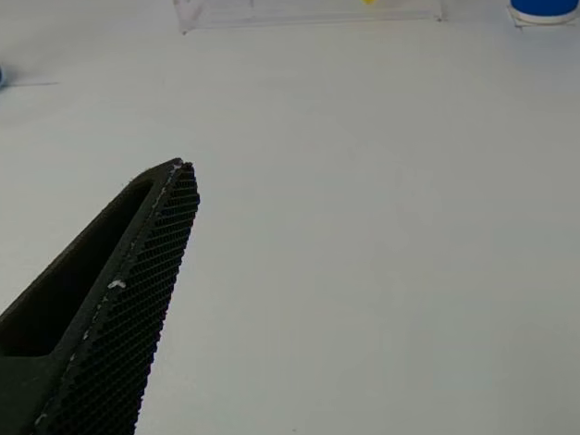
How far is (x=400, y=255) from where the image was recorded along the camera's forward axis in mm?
303

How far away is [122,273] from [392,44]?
0.44 metres

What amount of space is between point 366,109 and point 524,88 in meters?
0.12

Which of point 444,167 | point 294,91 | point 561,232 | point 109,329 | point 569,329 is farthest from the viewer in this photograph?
point 294,91

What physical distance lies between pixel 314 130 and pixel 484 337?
196 mm

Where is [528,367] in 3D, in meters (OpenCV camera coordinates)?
(0.100, 0.063, 0.242)

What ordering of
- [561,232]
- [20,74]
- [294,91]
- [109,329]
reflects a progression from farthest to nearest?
[20,74] > [294,91] > [561,232] > [109,329]

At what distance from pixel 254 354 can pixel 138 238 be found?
0.576 ft

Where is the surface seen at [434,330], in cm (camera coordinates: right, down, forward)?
(6.5, 5.1, 26.5)

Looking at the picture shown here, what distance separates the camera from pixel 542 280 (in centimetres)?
27.6

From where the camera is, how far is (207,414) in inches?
9.88

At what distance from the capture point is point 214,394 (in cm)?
25.7

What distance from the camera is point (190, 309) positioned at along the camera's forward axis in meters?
0.30

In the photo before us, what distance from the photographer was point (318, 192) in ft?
1.15

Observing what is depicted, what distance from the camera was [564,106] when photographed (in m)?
0.39

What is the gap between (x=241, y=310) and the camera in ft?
0.95

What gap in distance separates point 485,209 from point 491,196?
0.48 inches

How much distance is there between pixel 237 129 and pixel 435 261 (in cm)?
18.1

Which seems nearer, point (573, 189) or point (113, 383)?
point (113, 383)

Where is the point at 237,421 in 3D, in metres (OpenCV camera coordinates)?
(-0.020, 0.081, 0.246)

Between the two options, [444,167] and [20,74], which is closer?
[444,167]

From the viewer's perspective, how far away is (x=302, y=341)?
0.889 ft

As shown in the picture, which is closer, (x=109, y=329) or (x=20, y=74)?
(x=109, y=329)
